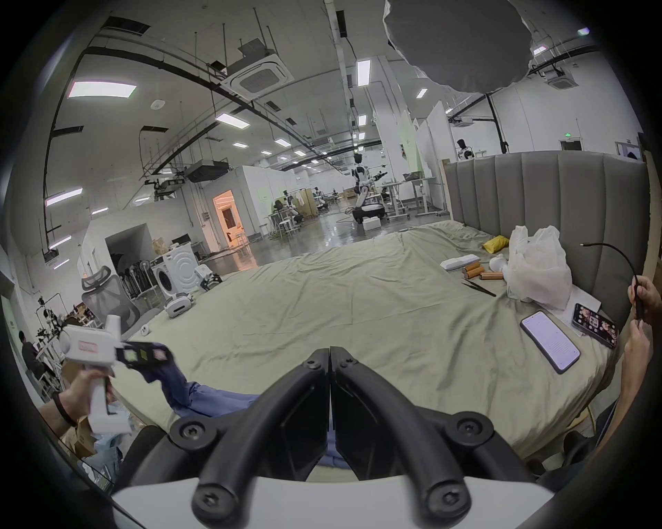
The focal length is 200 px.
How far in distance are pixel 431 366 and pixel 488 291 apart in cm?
28.3

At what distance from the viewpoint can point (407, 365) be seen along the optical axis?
31.9 centimetres

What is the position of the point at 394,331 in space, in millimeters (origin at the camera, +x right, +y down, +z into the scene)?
(144, 151, 415)

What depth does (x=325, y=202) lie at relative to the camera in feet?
21.906

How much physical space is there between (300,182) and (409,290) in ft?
23.849

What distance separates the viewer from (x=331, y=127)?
6.403 meters

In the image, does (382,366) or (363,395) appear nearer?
(363,395)

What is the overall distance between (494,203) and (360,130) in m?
7.238

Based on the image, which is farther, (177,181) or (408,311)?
(177,181)

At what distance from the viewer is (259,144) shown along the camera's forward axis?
6.463 metres

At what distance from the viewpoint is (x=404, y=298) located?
51.8 centimetres

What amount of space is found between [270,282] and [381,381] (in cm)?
93.1

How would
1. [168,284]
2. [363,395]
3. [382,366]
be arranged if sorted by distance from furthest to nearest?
[168,284]
[382,366]
[363,395]

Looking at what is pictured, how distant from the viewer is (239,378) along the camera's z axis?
1.253 feet

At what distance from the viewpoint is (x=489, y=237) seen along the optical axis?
2.124 feet

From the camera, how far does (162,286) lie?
2308 millimetres

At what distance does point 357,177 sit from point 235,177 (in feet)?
16.378

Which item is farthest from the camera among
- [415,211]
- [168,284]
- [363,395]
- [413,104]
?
[413,104]

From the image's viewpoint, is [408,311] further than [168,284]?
No

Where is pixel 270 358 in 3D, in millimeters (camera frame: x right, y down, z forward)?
(-148, 229, 431)

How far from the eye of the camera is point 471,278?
492 mm

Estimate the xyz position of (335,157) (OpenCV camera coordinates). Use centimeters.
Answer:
(17.6, -394.7, 653.5)

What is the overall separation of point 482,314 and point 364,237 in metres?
2.887
